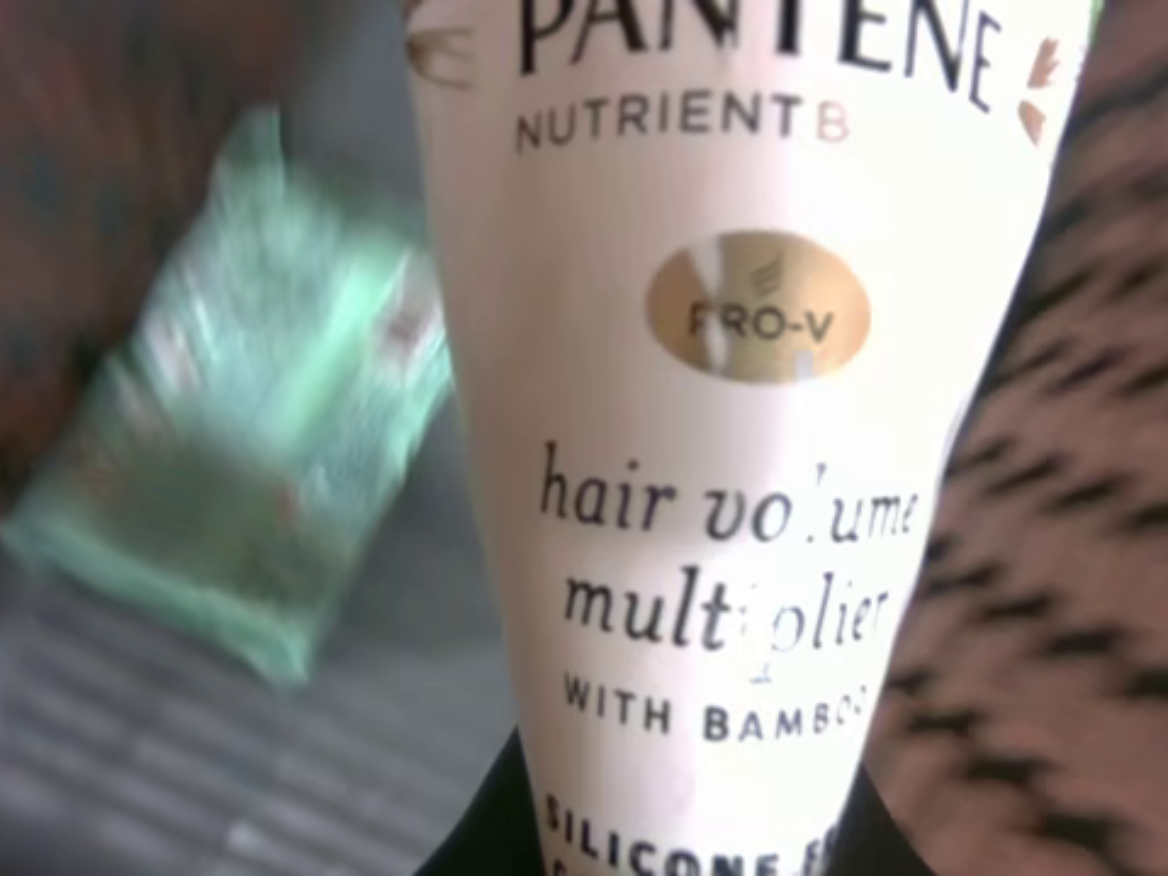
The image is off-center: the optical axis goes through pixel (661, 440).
x, y, z in centimeters of the green packet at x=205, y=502 relative to the camera (x right, y forward, z up)?
[-12.2, 21.0, -1.7]
Taking the camera as the origin, where is the cream tube? Express it as x, y, z in centimeters along x right, y forward, z up.
[0.5, 4.8, 1.6]
